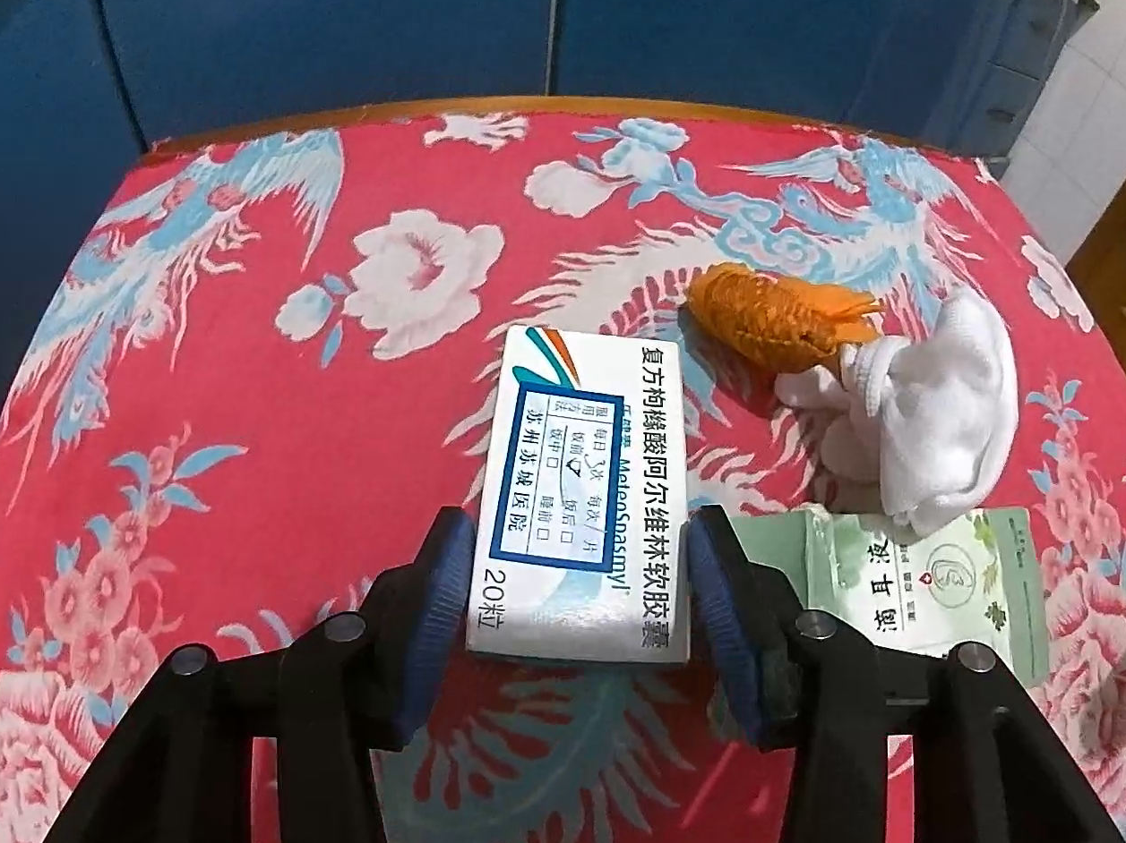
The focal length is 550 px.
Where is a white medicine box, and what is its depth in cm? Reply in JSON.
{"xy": [581, 500], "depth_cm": 11.7}
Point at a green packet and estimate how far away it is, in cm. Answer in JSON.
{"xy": [931, 590], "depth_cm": 11.1}
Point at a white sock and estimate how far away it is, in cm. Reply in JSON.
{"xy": [940, 420], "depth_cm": 10.1}
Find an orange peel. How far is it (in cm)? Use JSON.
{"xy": [769, 321], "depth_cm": 14.7}
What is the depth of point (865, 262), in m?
0.22
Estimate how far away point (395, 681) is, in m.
0.07
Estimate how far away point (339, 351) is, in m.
0.17
